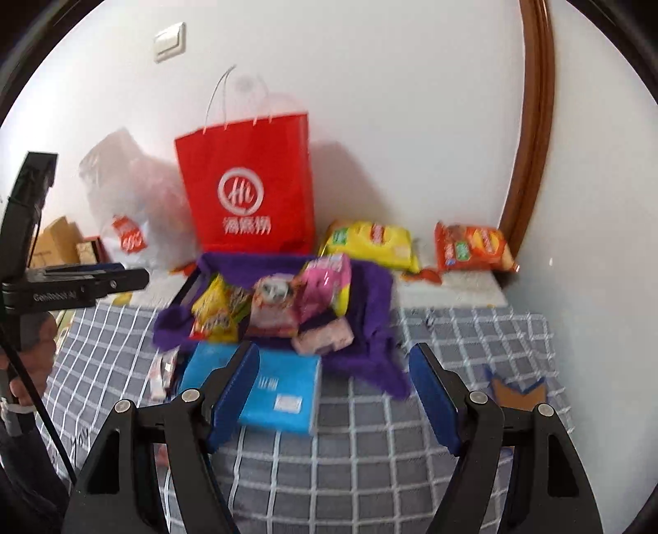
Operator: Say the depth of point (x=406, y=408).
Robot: 0.269 meters
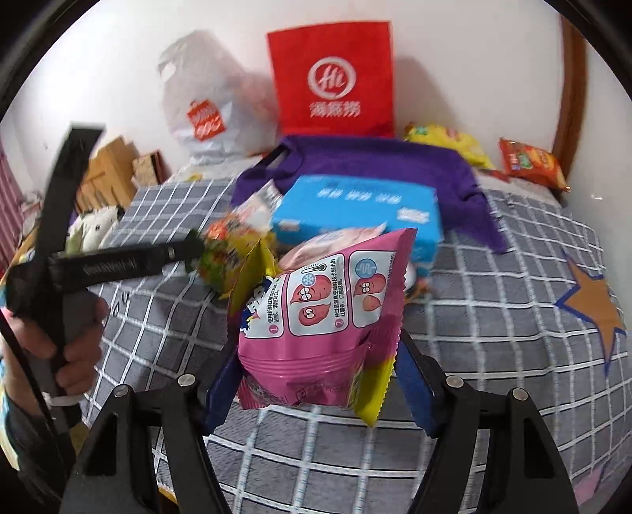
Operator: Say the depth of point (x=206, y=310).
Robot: 0.217 meters
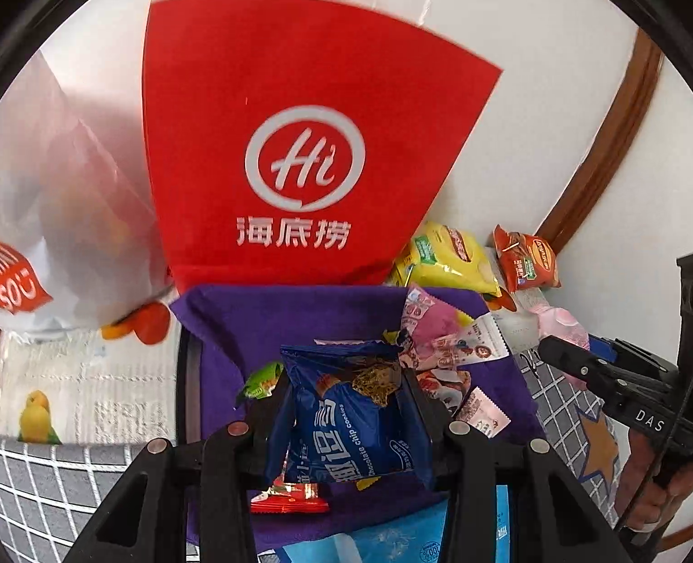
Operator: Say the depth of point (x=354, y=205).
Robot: 0.219 meters
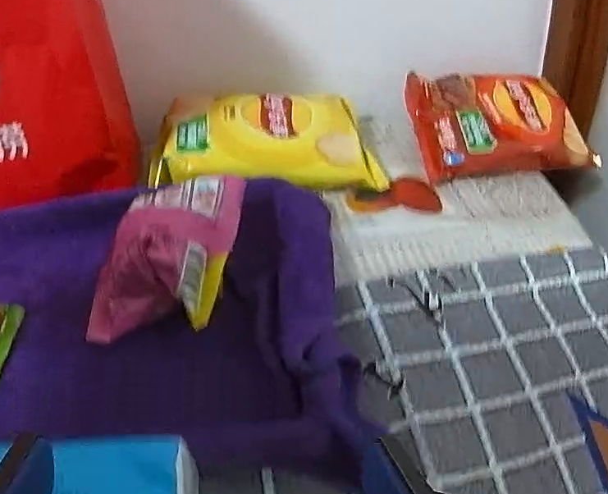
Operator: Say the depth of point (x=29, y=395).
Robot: 0.264 meters
